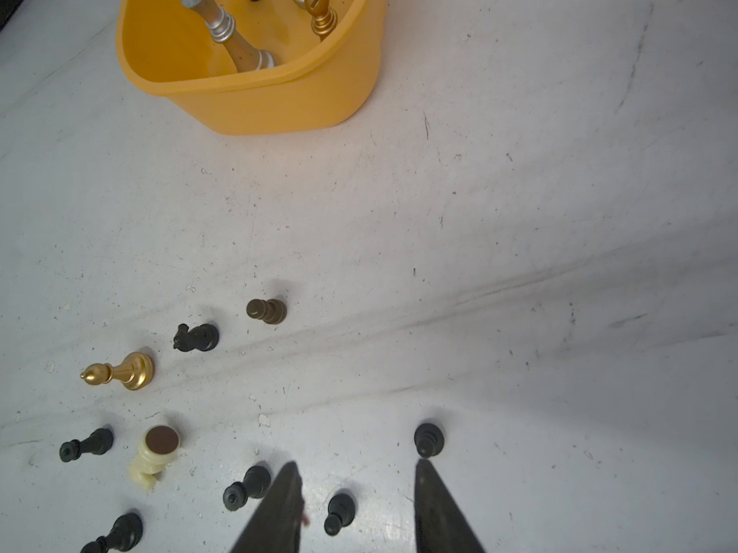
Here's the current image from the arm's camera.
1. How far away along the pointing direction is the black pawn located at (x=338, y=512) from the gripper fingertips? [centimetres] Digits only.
4.7
